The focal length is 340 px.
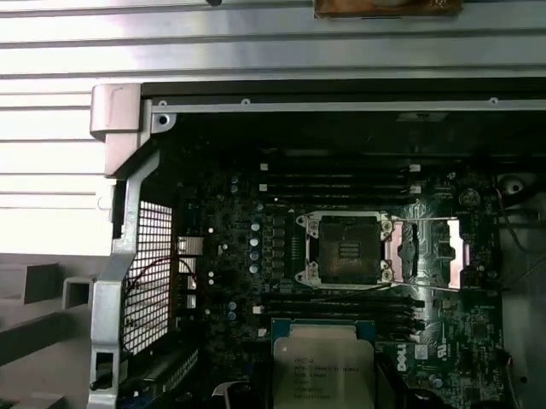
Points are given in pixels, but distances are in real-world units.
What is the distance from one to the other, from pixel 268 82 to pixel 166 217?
0.511 ft

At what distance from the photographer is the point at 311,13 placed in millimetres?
360

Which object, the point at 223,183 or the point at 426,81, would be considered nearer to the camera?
the point at 426,81

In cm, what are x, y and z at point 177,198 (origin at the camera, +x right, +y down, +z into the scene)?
(-8.7, -1.0, 30.3)

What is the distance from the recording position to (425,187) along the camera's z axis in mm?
319

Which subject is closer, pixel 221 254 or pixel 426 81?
pixel 426 81

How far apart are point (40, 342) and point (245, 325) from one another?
0.634 ft

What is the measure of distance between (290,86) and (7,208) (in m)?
0.341

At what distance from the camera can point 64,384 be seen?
1.101ft

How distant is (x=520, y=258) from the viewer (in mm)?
314

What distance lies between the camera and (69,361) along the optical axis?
13.28 inches

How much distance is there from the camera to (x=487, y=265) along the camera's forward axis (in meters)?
0.311

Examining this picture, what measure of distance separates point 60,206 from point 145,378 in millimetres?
225

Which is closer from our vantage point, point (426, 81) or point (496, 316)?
point (426, 81)

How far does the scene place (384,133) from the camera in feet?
0.772

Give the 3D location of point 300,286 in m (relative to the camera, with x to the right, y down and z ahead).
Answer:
(0.025, 0.075, 0.325)

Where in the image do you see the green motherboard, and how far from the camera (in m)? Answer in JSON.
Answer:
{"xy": [230, 256], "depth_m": 0.330}

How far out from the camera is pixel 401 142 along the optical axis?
0.869ft
